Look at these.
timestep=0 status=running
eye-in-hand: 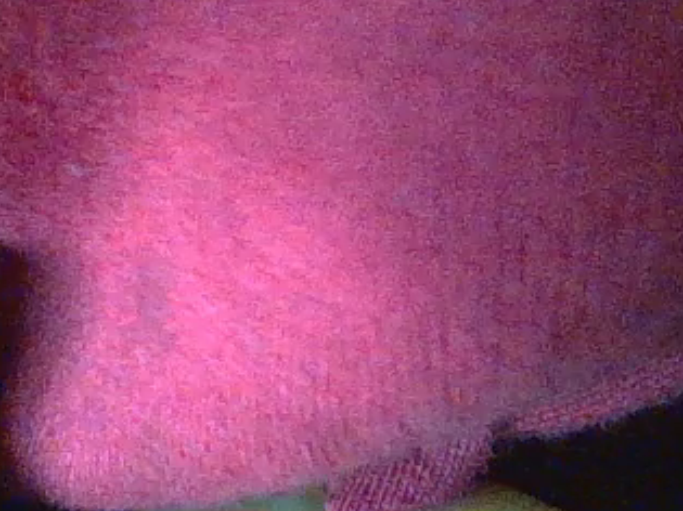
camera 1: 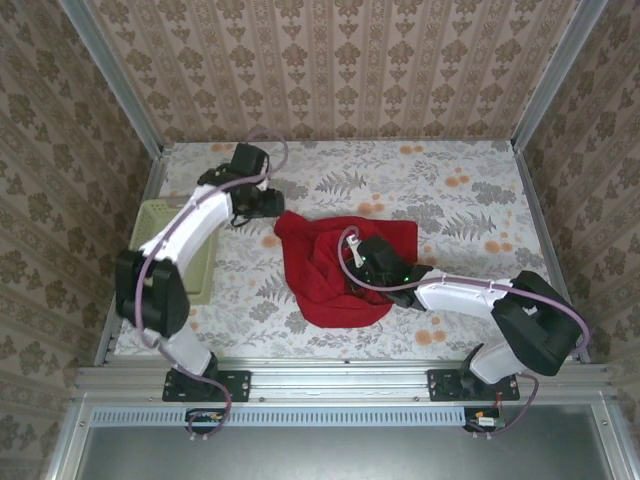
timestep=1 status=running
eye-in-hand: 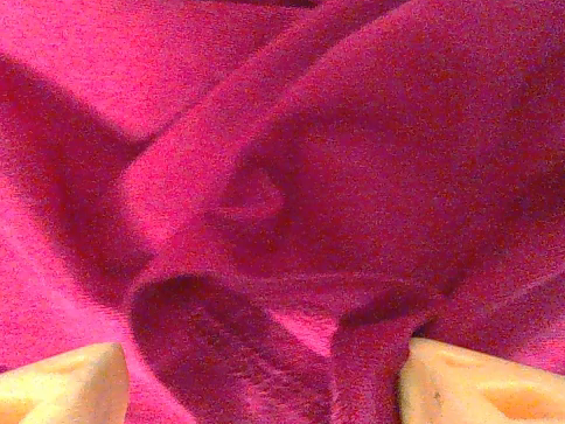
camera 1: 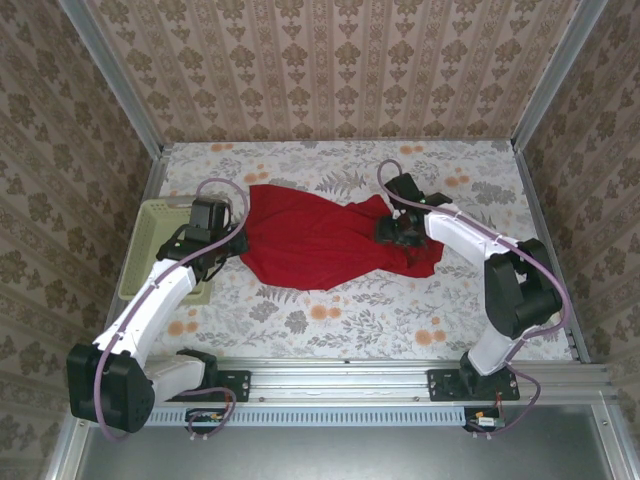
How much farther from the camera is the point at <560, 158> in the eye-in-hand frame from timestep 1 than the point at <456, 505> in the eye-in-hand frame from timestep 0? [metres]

0.039 m

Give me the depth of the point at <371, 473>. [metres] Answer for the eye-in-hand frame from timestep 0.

about 0.076 m

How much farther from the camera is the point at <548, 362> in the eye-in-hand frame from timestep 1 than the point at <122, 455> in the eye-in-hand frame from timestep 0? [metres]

0.044 m

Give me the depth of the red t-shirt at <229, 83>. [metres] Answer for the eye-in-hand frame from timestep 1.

about 0.127 m

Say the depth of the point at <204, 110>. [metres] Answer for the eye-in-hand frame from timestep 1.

about 0.128 m

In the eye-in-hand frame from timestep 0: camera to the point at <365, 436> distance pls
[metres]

about 0.073 m

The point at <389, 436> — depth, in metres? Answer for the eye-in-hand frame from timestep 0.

about 0.073 m

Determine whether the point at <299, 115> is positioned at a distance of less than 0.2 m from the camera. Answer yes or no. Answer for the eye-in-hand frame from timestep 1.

yes

